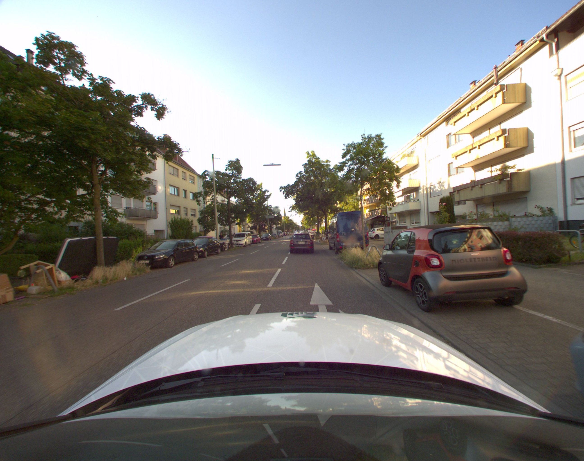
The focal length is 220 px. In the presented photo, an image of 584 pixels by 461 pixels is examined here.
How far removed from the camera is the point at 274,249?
18799 millimetres

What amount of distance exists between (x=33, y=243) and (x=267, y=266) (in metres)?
15.0

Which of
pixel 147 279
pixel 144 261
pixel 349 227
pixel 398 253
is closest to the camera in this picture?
pixel 398 253

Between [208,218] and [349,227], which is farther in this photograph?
[208,218]

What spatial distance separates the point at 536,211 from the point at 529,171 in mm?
2531

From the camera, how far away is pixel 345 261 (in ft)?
31.8

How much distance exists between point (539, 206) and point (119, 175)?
2256 cm

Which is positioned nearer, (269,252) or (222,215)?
(269,252)

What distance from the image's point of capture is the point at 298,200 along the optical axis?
85.8ft

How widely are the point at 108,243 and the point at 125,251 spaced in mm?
5518

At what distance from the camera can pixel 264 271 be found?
8.42 meters

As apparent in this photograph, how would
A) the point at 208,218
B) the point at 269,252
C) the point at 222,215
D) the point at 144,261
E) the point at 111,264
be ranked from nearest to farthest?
the point at 111,264
the point at 144,261
the point at 269,252
the point at 222,215
the point at 208,218

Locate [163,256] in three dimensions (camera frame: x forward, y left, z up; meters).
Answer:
(11.18, 6.77, -1.37)

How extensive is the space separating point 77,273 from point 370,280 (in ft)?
34.9

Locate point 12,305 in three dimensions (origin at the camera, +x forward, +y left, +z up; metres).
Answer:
(5.87, 7.61, -2.03)

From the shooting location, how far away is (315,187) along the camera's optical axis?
23.5m

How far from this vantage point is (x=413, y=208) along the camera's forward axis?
26.0m

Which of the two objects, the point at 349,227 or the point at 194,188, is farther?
the point at 194,188

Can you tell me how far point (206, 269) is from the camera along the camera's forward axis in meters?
10.2

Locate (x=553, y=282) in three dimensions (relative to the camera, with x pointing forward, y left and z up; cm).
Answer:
(500, -589, -121)

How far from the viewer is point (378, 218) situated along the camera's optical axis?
39680 millimetres

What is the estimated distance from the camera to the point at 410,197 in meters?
28.7

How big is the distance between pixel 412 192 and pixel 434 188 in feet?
15.0
